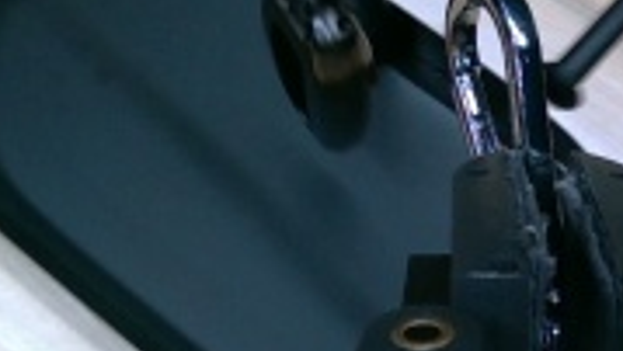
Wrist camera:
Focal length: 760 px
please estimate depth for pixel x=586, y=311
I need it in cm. About 8.3 centimetres.
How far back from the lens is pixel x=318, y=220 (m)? That's 0.299 metres.
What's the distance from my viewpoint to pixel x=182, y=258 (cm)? It's 30.4 centimetres away.
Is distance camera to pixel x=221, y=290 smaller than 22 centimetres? nope
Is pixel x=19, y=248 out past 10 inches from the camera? yep
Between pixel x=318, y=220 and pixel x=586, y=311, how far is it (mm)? They're about 218 millimetres apart.
